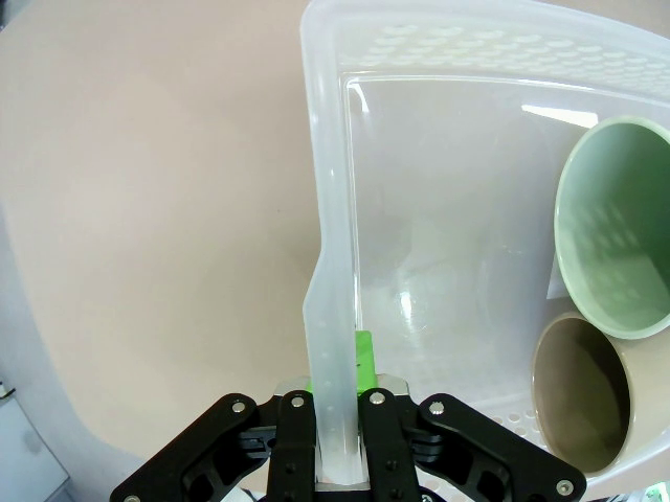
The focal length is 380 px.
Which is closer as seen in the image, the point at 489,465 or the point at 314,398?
the point at 489,465

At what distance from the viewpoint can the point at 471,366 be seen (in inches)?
9.93

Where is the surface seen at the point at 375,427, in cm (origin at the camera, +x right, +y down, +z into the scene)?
(1.1, 4.7, 9.7)

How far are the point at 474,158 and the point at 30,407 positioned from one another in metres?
0.803

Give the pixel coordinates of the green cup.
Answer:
[613, 224]

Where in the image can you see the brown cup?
(581, 393)

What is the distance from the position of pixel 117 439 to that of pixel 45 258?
26.9cm

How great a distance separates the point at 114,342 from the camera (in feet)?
1.154

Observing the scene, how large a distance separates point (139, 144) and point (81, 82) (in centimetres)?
10.1

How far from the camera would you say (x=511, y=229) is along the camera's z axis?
0.711 ft

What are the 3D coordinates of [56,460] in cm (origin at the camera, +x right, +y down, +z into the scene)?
(-59.8, 43.9, 56.6)

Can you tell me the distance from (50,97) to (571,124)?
1.446 ft

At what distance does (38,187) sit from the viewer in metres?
0.317

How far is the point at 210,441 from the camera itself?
3.53 inches

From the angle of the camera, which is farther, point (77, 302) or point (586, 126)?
point (77, 302)

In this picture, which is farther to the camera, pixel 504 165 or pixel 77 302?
pixel 77 302

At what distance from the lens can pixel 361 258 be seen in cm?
24.0

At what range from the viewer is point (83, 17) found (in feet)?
0.794

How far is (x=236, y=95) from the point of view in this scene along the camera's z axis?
236mm
